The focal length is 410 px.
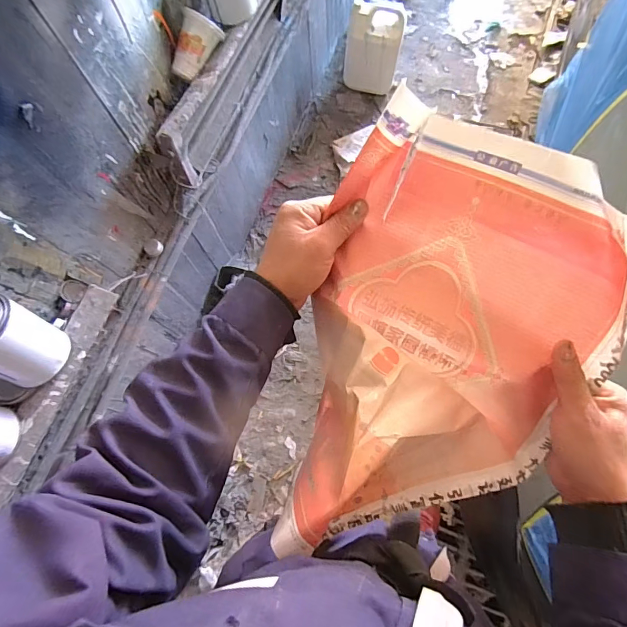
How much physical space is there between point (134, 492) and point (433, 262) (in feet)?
1.080

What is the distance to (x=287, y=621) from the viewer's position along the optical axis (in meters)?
0.213

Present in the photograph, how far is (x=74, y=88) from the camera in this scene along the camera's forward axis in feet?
2.304

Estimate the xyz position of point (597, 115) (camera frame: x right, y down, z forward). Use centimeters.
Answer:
(71.4, -49.4, 99.8)

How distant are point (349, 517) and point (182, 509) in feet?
0.561

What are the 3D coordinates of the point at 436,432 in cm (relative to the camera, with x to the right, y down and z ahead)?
(11.7, 11.3, 38.1)

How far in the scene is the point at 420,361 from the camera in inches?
16.02

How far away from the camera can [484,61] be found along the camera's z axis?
1.905 m

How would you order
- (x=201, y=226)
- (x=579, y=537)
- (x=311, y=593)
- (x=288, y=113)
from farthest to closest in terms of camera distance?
(x=288, y=113)
(x=201, y=226)
(x=579, y=537)
(x=311, y=593)

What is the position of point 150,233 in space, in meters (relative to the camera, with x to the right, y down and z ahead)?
(-0.406, -0.200, 1.040)

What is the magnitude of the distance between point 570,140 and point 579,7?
0.977 m

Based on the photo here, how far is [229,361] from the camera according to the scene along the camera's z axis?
1.229ft

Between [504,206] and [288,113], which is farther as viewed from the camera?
[288,113]

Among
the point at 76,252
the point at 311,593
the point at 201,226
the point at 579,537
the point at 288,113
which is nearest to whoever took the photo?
the point at 311,593

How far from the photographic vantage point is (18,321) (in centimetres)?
64.0

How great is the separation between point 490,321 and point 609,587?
0.234m

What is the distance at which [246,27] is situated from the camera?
933 mm

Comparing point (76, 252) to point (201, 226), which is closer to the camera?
point (76, 252)

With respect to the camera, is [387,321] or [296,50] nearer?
[387,321]

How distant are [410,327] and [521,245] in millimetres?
126

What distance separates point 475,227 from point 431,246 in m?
0.044

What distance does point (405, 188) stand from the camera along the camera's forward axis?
407 millimetres

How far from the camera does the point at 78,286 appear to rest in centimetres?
84.7
